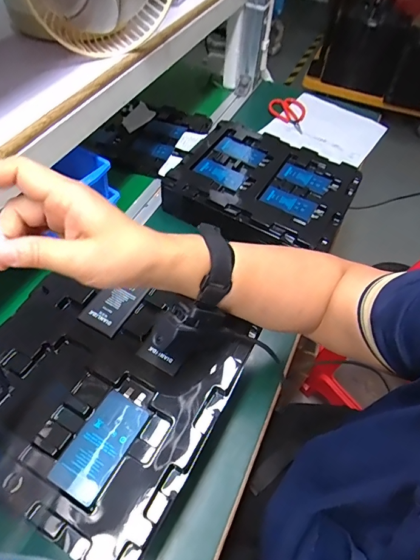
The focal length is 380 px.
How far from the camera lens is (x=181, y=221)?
648mm

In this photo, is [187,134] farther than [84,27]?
Yes

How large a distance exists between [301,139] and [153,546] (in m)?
0.762

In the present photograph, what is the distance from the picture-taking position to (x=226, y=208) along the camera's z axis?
0.583 m

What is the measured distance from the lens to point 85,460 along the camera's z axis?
30.6 centimetres

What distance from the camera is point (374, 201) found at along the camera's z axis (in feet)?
8.778

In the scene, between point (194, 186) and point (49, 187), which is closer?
point (49, 187)

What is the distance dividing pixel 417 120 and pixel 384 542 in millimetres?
2232

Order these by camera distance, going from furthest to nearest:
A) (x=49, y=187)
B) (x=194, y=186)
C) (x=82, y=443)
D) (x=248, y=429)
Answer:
1. (x=194, y=186)
2. (x=248, y=429)
3. (x=82, y=443)
4. (x=49, y=187)

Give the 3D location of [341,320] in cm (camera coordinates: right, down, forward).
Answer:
(12.2, 3.8, 35.1)

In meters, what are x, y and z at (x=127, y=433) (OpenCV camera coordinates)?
(-0.070, 0.131, 0.322)

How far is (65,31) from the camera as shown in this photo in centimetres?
46.5

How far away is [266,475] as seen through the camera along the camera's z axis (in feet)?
1.704

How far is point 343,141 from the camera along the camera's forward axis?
0.969 meters

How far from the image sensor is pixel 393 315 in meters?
0.298

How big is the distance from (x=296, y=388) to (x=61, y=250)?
111.3 centimetres

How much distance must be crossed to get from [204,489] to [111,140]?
664 mm

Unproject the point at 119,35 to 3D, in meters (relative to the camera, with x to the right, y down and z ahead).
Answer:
(-0.121, -0.328, 0.506)

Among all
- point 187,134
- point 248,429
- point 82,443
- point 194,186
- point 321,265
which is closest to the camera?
point 82,443

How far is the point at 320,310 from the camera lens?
0.359m

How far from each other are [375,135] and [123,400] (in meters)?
0.846

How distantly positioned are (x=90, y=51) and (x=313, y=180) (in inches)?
15.02

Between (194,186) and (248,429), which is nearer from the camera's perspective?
(248,429)
